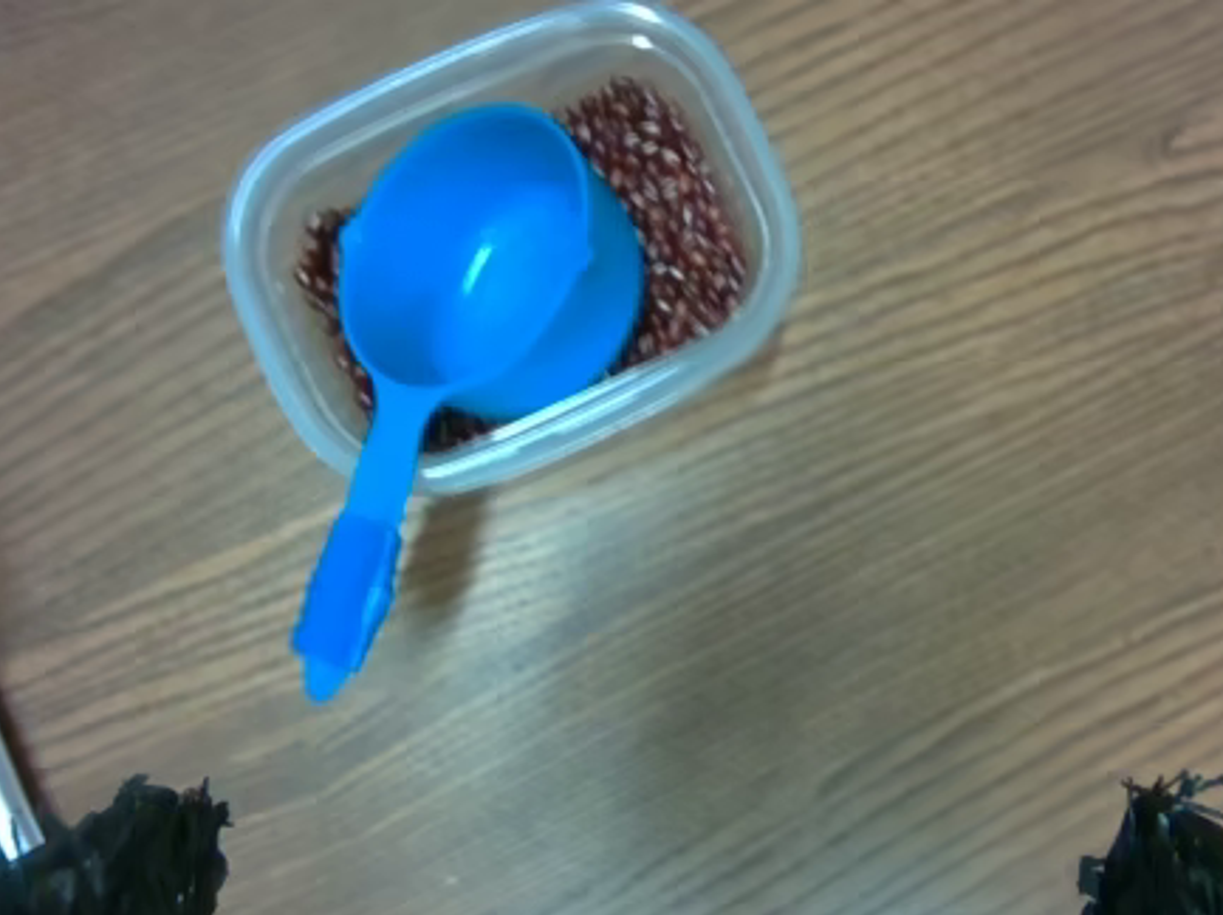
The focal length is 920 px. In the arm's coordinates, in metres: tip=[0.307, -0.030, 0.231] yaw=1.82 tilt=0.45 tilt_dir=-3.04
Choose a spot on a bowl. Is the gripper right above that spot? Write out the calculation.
Bowl: at (543, 60)
Spot straight below the gripper: (623, 609)
Error right in the picture: about -0.027 m
Error up in the picture: about 0.170 m
Picture right, in the arm's axes = (cos(yaw), sin(yaw)) = (cos(1.82), sin(1.82)) = (-0.247, 0.969)
Picture up, in the arm's axes = (-sin(yaw), cos(yaw)) = (-0.969, -0.247)
Move = error right * picture right + error up * picture up = -0.027 * (-0.247, 0.969) + 0.170 * (-0.969, -0.247) = (-0.158, -0.068) m
Target = tip + move = (0.307, -0.030) + (-0.158, -0.068) = (0.149, -0.098) m
Length of the move = sqrt((-0.158)^2 + (-0.068)^2) = 0.172 m
Lined up (within 0.02 m)? 0.172 >= 0.02, so no
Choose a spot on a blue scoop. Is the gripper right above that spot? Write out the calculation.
Blue scoop: at (487, 238)
Spot straight below the gripper: (623, 609)
Error right in the picture: about -0.045 m
Error up in the picture: about 0.120 m
Picture right, in the arm's axes = (cos(yaw), sin(yaw)) = (cos(1.82), sin(1.82)) = (-0.247, 0.969)
Picture up, in the arm's axes = (-sin(yaw), cos(yaw)) = (-0.969, -0.247)
Move = error right * picture right + error up * picture up = -0.045 * (-0.247, 0.969) + 0.120 * (-0.969, -0.247) = (-0.105, -0.073) m
Target = tip + move = (0.307, -0.030) + (-0.105, -0.073) = (0.202, -0.103) m
Length of the move = sqrt((-0.105)^2 + (-0.073)^2) = 0.128 m
Lined up (within 0.02 m)? 0.128 >= 0.02, so no
